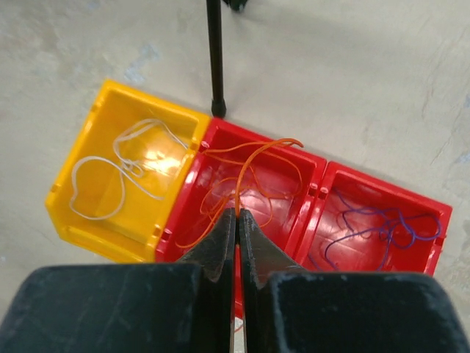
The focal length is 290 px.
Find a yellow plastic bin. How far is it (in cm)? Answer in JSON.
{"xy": [157, 154], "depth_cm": 36.0}
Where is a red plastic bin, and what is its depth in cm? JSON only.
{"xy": [360, 253], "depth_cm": 33.0}
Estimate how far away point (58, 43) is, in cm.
39.3
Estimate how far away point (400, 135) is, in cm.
35.2
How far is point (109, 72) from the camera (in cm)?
38.3
